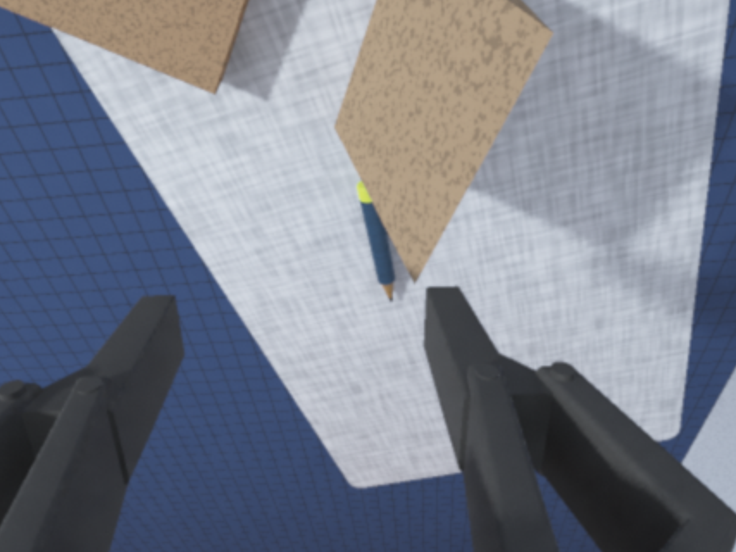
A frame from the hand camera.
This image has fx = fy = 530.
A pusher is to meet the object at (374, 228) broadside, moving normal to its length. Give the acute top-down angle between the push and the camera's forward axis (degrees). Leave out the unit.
80
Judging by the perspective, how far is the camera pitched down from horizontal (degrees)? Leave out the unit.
47
